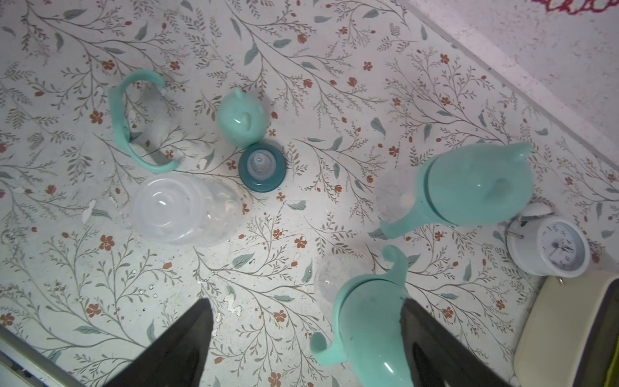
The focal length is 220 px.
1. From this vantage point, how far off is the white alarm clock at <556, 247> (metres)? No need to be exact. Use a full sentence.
Looking through the camera, the white alarm clock at <556, 247> is about 0.32 metres away.
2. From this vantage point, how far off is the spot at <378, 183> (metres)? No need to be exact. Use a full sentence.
Looking through the camera, the spot at <378, 183> is about 0.34 metres away.
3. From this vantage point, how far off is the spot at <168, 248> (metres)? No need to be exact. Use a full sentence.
Looking through the camera, the spot at <168, 248> is about 0.29 metres away.
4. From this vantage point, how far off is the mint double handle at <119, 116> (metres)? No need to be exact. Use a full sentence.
Looking through the camera, the mint double handle at <119, 116> is about 0.25 metres away.
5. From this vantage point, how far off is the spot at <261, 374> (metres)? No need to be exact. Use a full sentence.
Looking through the camera, the spot at <261, 374> is about 0.29 metres away.
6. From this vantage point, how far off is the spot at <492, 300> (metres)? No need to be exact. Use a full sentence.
Looking through the camera, the spot at <492, 300> is about 0.34 metres away.
